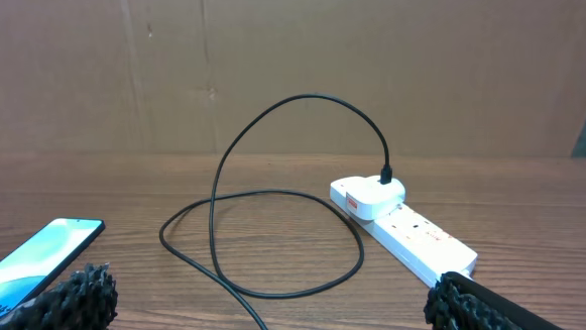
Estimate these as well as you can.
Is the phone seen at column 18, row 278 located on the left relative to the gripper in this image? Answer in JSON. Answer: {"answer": true}
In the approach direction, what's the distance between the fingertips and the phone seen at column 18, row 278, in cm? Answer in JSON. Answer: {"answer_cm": 19}
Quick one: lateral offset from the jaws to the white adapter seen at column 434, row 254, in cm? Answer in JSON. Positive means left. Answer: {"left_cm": -15}
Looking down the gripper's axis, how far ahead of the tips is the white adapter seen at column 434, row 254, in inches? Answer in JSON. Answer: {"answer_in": 8}
